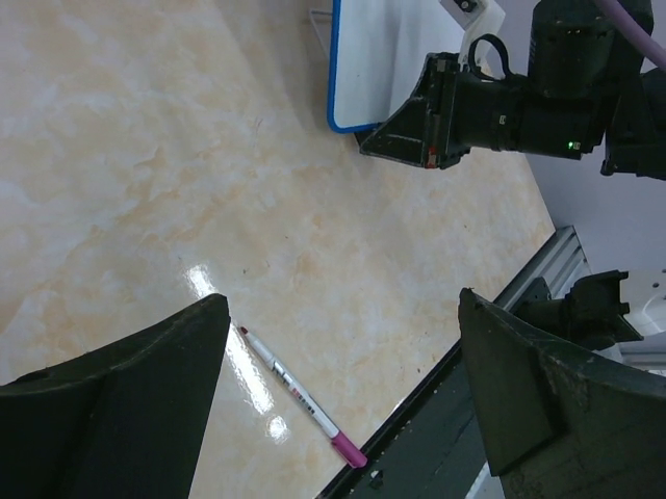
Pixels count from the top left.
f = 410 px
Question: How much approach distance remains between the fingertips and the marker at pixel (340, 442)?
Answer: 0.019 metres

